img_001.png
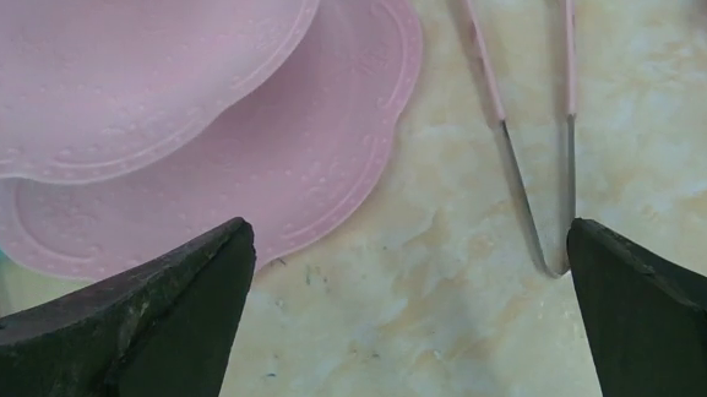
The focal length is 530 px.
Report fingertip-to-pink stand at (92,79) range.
14.3 cm
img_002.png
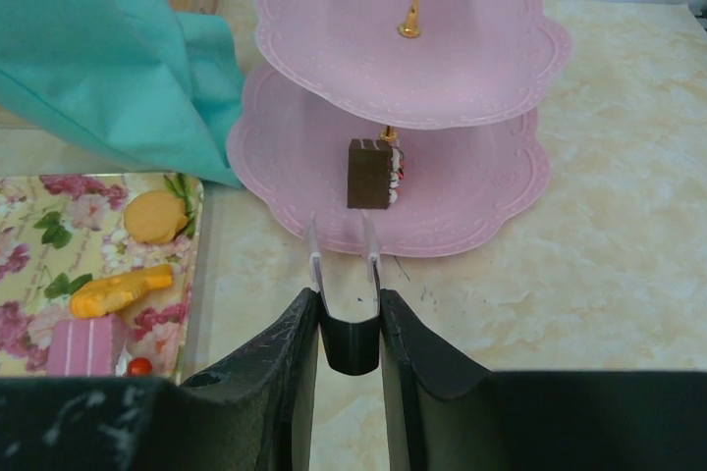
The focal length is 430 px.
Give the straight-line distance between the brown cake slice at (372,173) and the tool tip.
17.0 cm
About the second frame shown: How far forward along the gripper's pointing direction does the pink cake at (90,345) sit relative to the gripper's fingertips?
2.5 cm
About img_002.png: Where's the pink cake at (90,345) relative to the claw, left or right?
left
